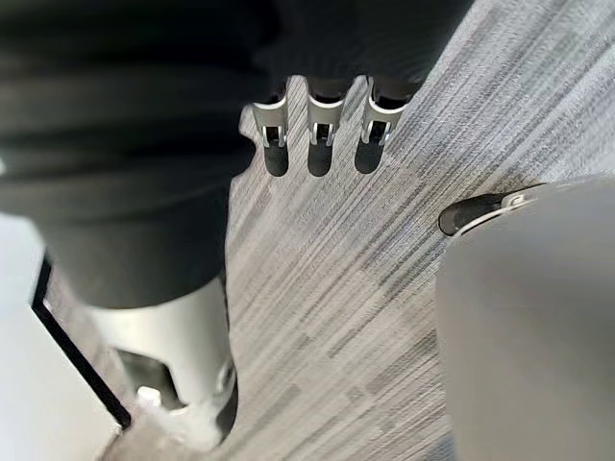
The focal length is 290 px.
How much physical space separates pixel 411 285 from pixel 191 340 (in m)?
0.546

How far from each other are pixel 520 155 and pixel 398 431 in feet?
1.924

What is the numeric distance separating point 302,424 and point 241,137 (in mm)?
814

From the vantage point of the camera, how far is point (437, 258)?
529mm

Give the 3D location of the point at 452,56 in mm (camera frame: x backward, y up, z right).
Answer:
(-476, 307, 252)

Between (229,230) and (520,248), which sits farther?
(229,230)

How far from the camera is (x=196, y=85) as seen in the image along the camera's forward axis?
48 millimetres

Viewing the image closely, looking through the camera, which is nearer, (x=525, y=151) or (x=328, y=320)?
(x=525, y=151)

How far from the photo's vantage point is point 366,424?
64.4cm

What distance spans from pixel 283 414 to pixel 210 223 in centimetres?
80.8

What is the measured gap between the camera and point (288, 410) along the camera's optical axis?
0.728m

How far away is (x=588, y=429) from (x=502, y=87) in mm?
515

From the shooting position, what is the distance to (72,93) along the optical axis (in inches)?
1.66

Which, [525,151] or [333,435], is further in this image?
[333,435]

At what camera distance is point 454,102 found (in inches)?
19.08

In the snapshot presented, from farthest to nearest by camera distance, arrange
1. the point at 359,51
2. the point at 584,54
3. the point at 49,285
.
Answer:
the point at 49,285 > the point at 584,54 > the point at 359,51

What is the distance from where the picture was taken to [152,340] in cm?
6.5

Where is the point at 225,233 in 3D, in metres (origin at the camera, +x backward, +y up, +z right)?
(-0.071, 0.002, -0.018)

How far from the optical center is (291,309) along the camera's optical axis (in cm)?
67.4

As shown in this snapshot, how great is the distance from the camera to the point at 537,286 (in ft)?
0.553

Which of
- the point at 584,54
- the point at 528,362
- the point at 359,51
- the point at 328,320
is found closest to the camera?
the point at 359,51

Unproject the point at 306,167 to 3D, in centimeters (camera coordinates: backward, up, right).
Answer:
(-60.0, 15.4, 1.3)

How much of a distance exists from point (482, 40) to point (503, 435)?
55.3 centimetres
